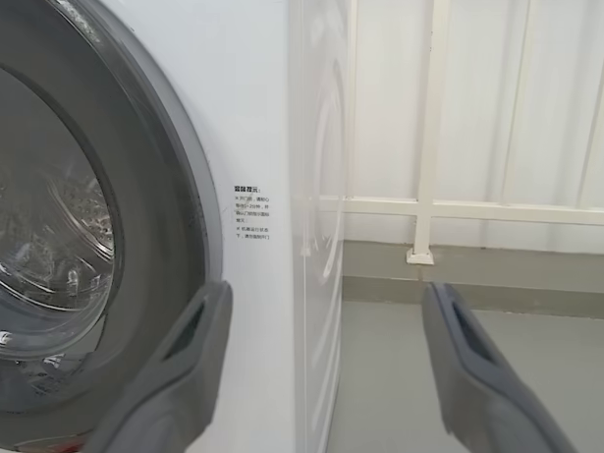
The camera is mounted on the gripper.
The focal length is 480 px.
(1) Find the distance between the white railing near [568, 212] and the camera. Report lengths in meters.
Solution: 1.28
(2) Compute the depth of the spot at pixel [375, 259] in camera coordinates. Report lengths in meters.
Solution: 1.40
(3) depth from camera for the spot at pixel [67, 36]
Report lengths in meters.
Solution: 0.35
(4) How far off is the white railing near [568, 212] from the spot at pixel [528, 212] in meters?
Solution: 0.10
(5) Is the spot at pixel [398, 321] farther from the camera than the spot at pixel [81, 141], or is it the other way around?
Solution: spot at pixel [398, 321]
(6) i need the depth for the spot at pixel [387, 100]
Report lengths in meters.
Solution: 1.36
